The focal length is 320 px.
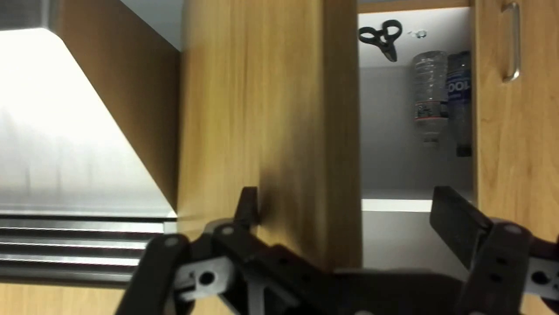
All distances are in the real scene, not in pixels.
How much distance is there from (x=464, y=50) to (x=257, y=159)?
630 mm

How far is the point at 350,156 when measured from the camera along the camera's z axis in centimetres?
11.2

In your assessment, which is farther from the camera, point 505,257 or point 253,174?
point 253,174

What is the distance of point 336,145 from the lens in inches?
4.32

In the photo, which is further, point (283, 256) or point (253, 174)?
point (253, 174)

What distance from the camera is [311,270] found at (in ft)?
0.29

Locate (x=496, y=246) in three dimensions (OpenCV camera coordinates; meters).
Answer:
(0.067, 0.027, 0.099)

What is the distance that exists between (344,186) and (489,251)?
0.05 m

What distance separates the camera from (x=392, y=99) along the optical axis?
752 millimetres

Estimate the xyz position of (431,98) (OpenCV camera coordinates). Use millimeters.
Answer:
(321, -127, 681)

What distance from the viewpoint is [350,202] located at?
11.0 cm

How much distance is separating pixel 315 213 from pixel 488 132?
45.5 cm

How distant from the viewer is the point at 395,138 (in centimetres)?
74.6

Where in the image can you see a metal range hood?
[65,131]

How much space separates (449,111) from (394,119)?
0.12 metres

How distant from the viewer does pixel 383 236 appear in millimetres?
771

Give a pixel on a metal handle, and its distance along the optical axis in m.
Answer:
(516, 41), 0.453 m

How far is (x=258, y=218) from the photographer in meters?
0.15

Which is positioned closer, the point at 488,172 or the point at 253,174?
the point at 253,174

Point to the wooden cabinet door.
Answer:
[253, 96]
